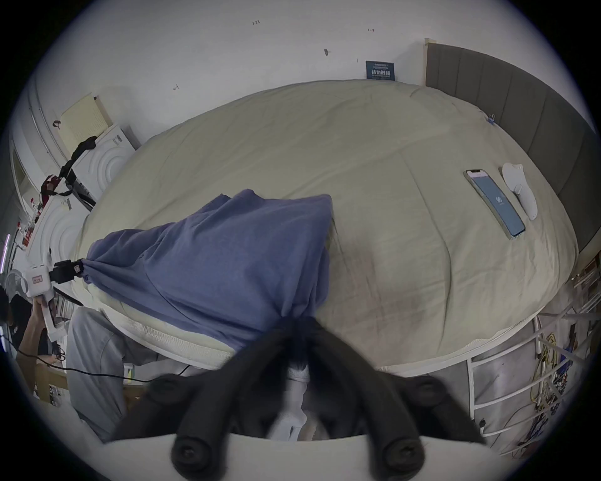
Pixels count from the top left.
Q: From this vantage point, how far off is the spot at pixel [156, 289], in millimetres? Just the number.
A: 155
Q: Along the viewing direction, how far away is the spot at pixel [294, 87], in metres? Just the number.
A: 0.657
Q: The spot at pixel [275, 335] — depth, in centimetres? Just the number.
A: 8.4
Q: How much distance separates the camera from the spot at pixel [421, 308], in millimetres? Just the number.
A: 133
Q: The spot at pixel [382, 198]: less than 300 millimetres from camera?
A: Yes.
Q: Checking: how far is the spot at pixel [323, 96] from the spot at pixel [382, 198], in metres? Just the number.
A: 0.502
